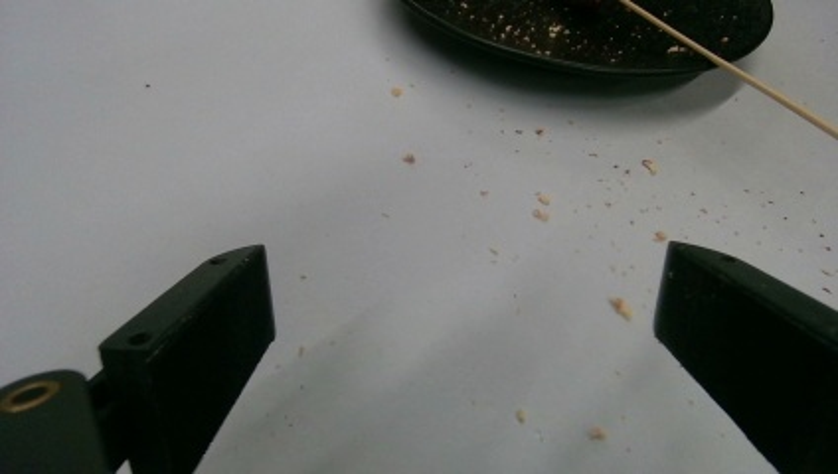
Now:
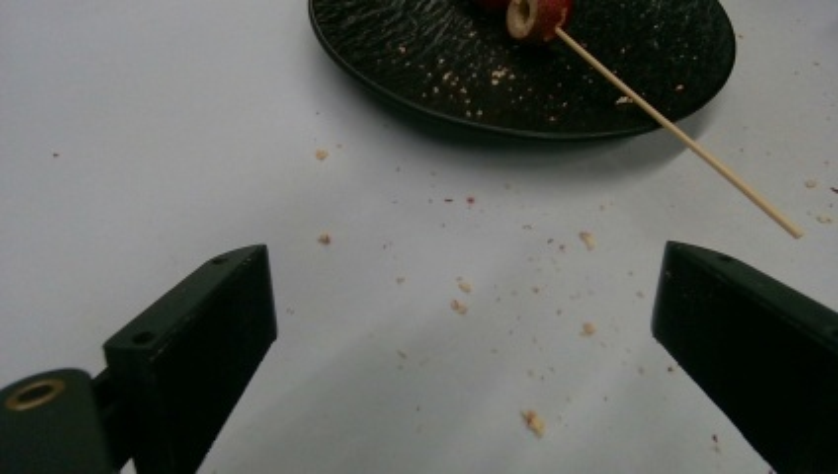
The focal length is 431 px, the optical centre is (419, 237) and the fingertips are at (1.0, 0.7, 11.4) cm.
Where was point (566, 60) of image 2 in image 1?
[614, 20]
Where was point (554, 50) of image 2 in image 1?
[602, 13]
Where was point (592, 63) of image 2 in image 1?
[645, 16]
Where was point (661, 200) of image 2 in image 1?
[712, 138]
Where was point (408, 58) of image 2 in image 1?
[471, 12]
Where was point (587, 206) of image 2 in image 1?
[646, 140]
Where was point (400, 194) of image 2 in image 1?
[473, 126]
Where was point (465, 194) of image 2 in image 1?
[533, 127]
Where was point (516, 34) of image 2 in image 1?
out of view
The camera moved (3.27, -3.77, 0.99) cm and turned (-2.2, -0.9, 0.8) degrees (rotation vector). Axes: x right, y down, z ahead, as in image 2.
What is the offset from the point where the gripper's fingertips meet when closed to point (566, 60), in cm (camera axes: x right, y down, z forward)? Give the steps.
Match in image 1: (614, 20)
Lens distortion: small
With the camera's turn undone = (614, 20) rotated by (2.2, 0.9, -0.8) degrees = (623, -6)
Disparity in y = -6 - 60 = -66 px
Pixels from centre = -6 - 237 = -243 px
Depth = (focal length × move down - pixels from centre × move ahead) / disparity = (431 × (-3.77) - (-243) × 0.99) / (-66) = (-1624.87 - (-240.57)) / (-66) = -1384.3 / (-66) = 21.0 cm
Right of the camera = (x - centre x) × depth / focal length = (566 - 419) × 21.0 / 431 = 7.2 cm
Down from the camera = (y - centre y) × depth / focal length = (60 - 237) × 21.0 / 431 = -8.6 cm
Offset = (right, down, depth) - fingertips = (7.2, -8.6, 21.0) - (1.0, 0.7, 11.4) = (6.2, -9.3, 9.6) cm
Would closing now pinch that exact spot? no
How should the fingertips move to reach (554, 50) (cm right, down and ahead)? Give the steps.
Match in image 1: (602, 13)
Lens distortion: small
With the camera's turn undone = (602, 13) rotated by (2.2, 0.9, -0.8) degrees = (611, -13)
Disparity in y = -13 - 50 = -63 px
Pixels from centre = -13 - 237 = -250 px
Depth = (focal length × move down - pixels from centre × move ahead) / disparity = (431 × (-3.77) - (-250) × 0.99) / (-63) = (-1624.87 - (-247.5)) / (-63) = -1377.37 / (-63) = 21.9 cm
Right of the camera = (x - centre x) × depth / focal length = (554 - 419) × 21.9 / 431 = 6.9 cm
Down from the camera = (y - centre y) × depth / focal length = (50 - 237) × 21.9 / 431 = -9.5 cm
Offset = (right, down, depth) - fingertips = (6.9, -9.5, 21.9) - (1.0, 0.7, 11.4) = (5.9, -10.2, 10.5) cm
Would closing now pinch that exact spot? no
